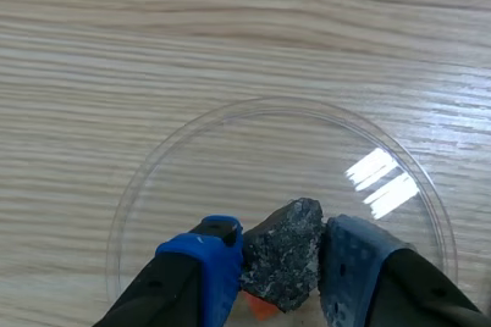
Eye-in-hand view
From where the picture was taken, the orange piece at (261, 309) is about 13.9 centimetres away.
